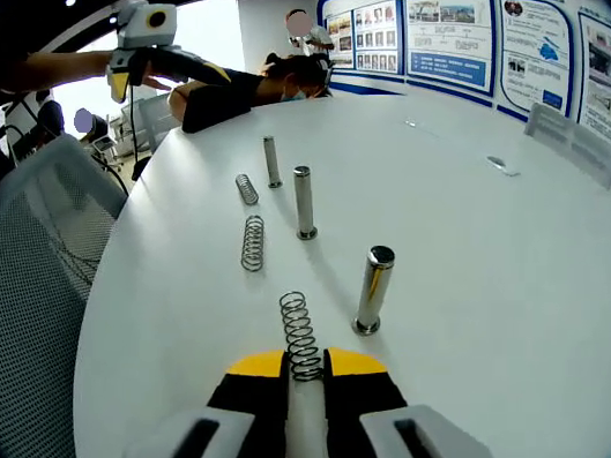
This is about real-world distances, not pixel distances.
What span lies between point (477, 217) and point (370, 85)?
3.637m

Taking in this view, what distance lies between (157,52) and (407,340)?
0.405m

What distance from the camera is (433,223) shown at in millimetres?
202

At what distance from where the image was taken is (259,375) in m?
0.082

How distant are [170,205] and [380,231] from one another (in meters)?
0.239

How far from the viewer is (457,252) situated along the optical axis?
0.563ft

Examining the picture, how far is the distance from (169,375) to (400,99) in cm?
101.3

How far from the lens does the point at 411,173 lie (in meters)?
0.282

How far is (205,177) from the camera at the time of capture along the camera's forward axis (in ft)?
1.045

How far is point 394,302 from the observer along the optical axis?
5.60 inches

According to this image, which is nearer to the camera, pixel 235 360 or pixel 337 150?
pixel 235 360

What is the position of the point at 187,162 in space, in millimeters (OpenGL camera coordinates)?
(-208, 119, -384)

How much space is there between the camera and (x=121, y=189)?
12.38 inches

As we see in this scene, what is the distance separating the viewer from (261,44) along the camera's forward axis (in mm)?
3477

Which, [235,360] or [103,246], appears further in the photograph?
[103,246]

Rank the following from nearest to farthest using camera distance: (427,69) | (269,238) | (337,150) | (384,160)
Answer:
(269,238), (384,160), (337,150), (427,69)

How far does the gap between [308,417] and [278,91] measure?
0.894 meters

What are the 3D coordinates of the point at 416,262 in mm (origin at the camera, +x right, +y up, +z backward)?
(83, -25, -168)

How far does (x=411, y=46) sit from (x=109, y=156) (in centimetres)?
470.5

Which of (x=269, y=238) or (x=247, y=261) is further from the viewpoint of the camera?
(x=269, y=238)

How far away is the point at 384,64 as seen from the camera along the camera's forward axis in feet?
8.513

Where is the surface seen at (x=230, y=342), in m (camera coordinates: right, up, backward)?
(-0.045, -0.067, -0.128)

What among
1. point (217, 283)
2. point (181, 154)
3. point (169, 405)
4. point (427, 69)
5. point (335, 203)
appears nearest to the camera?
point (169, 405)
